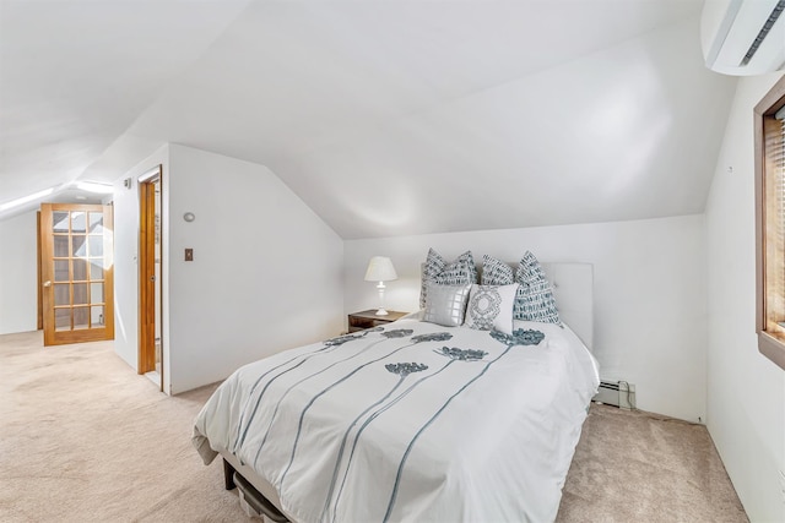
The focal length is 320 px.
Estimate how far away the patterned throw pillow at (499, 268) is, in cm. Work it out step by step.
Opposite edges: (480, 276), (514, 276)
Physical span ≈ 28.2 cm
Span in pixels = 514 − 480 = 34 px
Distance from the camera = focal length × physical span / span in pixels = 320 × 28.2 / 34 = 265.4 cm
